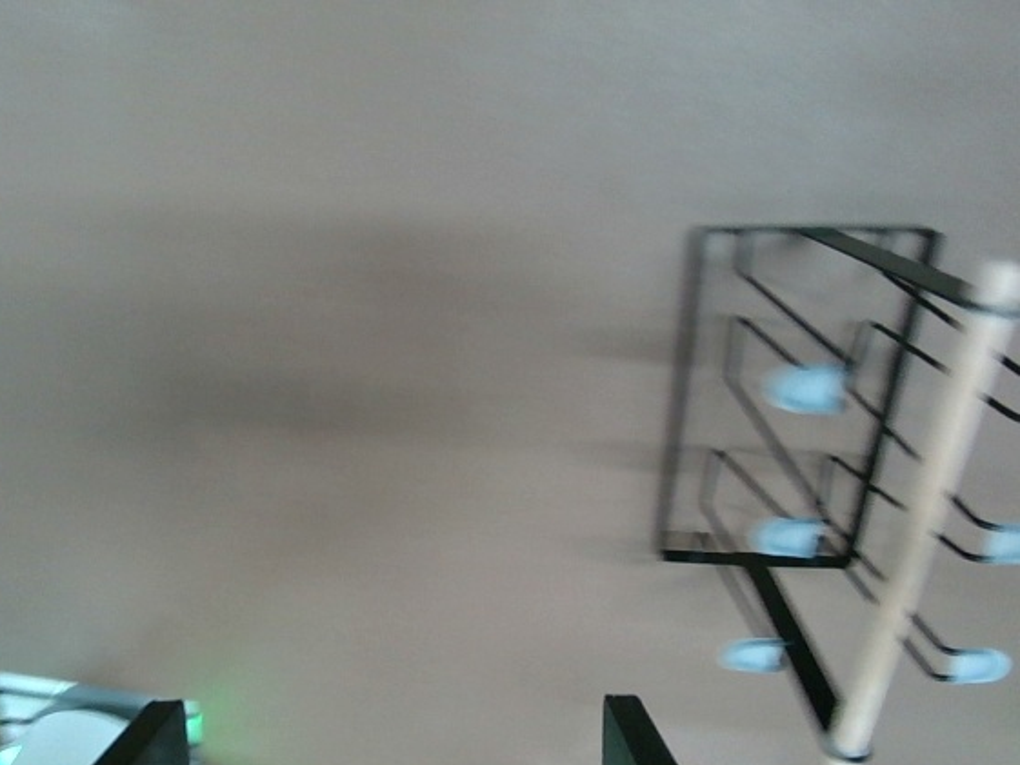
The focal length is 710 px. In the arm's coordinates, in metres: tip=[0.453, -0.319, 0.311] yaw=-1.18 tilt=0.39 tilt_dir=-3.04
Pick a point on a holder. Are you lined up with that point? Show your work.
Holder: at (839, 457)
Going straight down, the gripper lands at: (484, 317)
Offset right in the image ≈ 0.232 m
Offset up in the image ≈ -0.087 m
Image right, in the arm's axes = (cos(yaw), sin(yaw)) = (cos(-1.18), sin(-1.18)) = (0.381, -0.925)
Image up, in the arm's axes = (-sin(yaw), cos(yaw)) = (0.925, 0.381)
Move = offset right × image right + offset up × image up = 0.232 × (0.381, -0.925) + (-0.087) × (0.925, 0.381) = (0.008, -0.248) m
Target = tip + move = (0.453, -0.319) + (0.008, -0.248) = (0.461, -0.567) m
Distance to move = √(0.008² + (-0.248)²) = 0.248 m
Lined up (within 0.02 m)? 0.248 ≥ 0.02, so no
